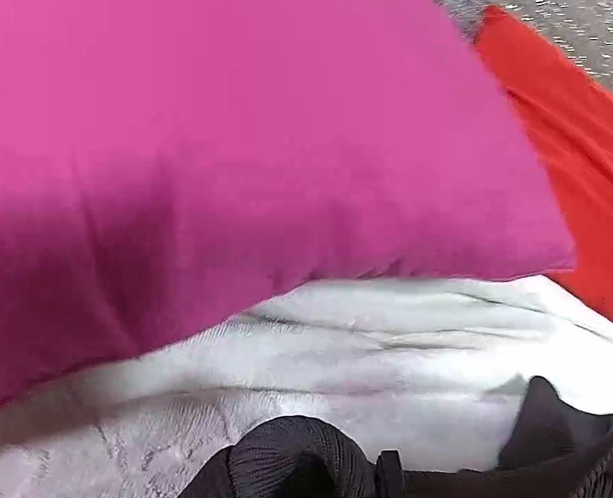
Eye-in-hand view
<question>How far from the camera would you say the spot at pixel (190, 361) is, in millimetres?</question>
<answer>174 millimetres</answer>
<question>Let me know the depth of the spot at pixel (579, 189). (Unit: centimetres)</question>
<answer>49 centimetres</answer>
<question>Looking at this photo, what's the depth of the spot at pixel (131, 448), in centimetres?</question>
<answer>13 centimetres</answer>
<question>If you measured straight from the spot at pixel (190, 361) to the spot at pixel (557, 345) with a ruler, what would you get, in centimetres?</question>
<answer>30 centimetres</answer>
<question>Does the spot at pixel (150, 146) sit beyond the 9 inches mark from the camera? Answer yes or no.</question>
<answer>no</answer>
